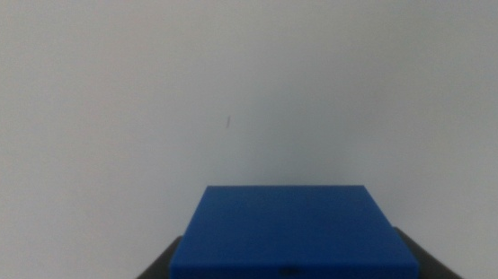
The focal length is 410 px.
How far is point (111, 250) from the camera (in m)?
0.16
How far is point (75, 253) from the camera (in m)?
0.16
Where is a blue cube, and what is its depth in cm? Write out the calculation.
Position in the image: (292, 255)
Opposite edges: (174, 254), (411, 254)
Apparent size = 411 - 174 = 237 px
Physical size ≈ 5.6 cm
Depth = focal length * physical size / apparent size = 410 * 5.6 / 237 = 9.7 cm
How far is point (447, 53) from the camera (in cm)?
14.5
